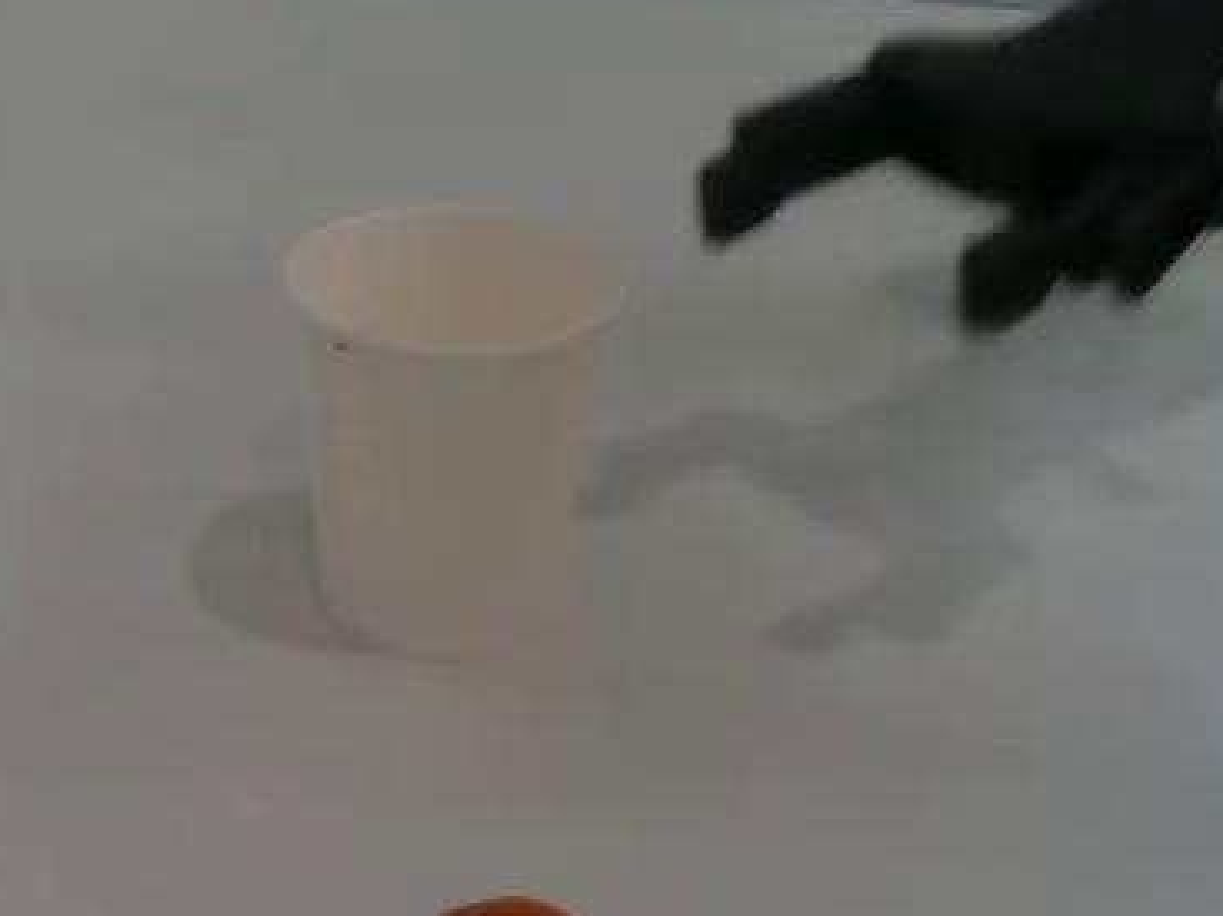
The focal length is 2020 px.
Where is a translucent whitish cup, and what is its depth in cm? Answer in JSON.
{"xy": [454, 314], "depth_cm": 45.4}
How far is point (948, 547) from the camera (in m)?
0.490
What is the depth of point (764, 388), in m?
0.560
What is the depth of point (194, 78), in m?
0.768
